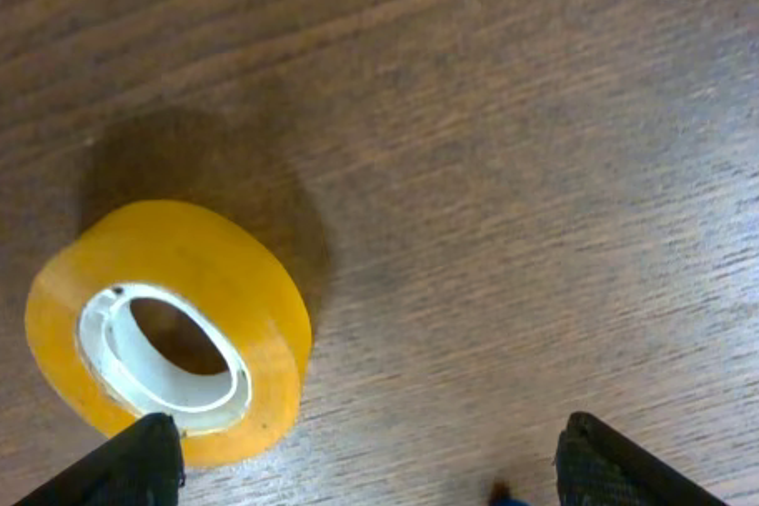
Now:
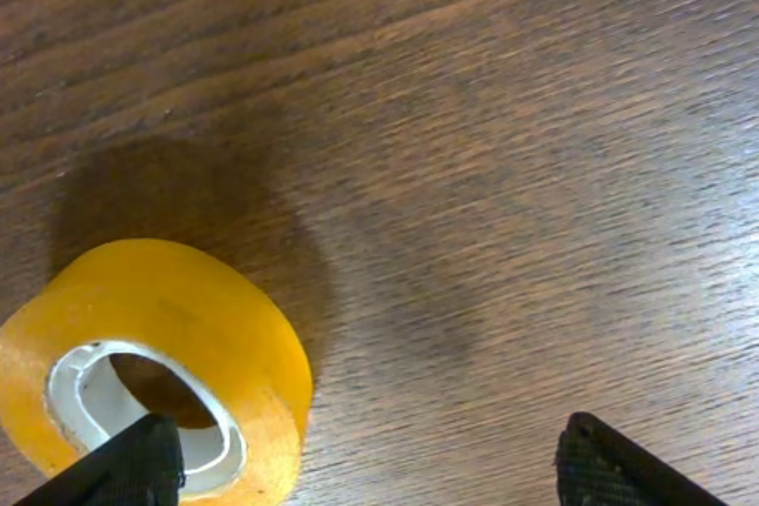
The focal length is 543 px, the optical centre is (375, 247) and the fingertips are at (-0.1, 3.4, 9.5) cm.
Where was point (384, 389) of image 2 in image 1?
[377, 339]
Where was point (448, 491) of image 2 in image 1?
[437, 439]
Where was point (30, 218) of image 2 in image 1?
[62, 182]
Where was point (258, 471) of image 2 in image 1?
[262, 409]
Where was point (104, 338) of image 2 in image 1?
[127, 283]
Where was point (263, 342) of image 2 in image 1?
[268, 291]
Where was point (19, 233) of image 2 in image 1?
[51, 196]
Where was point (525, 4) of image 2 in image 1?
out of view
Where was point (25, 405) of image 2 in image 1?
[57, 346]
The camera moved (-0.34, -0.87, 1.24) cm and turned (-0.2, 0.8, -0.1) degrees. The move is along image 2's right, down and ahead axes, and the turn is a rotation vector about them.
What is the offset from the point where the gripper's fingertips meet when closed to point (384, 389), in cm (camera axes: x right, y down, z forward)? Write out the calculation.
Match in image 1: (377, 339)
Lens distortion: small
Without the rotation = (377, 339) rotated by (0.2, -0.8, 0.1) degrees = (369, 337)
Shift in y = 337 − 389 = -52 px
Pixels from centre = 337 − 247 = 90 px
Depth = (focal length × move down − pixels from centre × move ahead) ÷ shift = (543 × (-0.87) − 90 × 1.24) ÷ (-52) = (-472.41 − 111.6) ÷ (-52) = -584.01 ÷ (-52) = 11.2 cm
Right of the camera = (x − centre x) × depth ÷ focal length = (384 − 375) × 11.2 ÷ 543 = 0.2 cm
Down from the camera = (y − centre y) × depth ÷ focal length = (389 − 247) × 11.2 ÷ 543 = 2.9 cm
Offset = (right, down, depth) − fingertips = (0.2, 2.9, 11.2) − (-0.1, 3.4, 9.5) = (0.3, -0.5, 1.7) cm
Would closing now pinch that exact spot? no
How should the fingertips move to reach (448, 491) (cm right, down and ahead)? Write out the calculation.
Match in image 1: (437, 439)
Lens distortion: small
Without the rotation = (437, 439) rotated by (0.2, -0.8, 0.1) degrees = (429, 437)
Shift in y = 437 − 491 = -54 px
Pixels from centre = 437 − 247 = 190 px
Depth = (focal length × move down − pixels from centre × move ahead) ÷ shift = (543 × (-0.87) − 190 × 1.24) ÷ (-54) = (-472.41 − 235.6) ÷ (-54) = -708.01 ÷ (-54) = 13.1 cm
Right of the camera = (x − centre x) × depth ÷ focal length = (448 − 375) × 13.1 ÷ 543 = 1.8 cm
Down from the camera = (y − centre y) × depth ÷ focal length = (491 − 247) × 13.1 ÷ 543 = 5.9 cm
Offset = (right, down, depth) − fingertips = (1.8, 5.9, 13.1) − (-0.1, 3.4, 9.5) = (1.9, 2.5, 3.6) cm
Would closing now pinch that exact spot? no
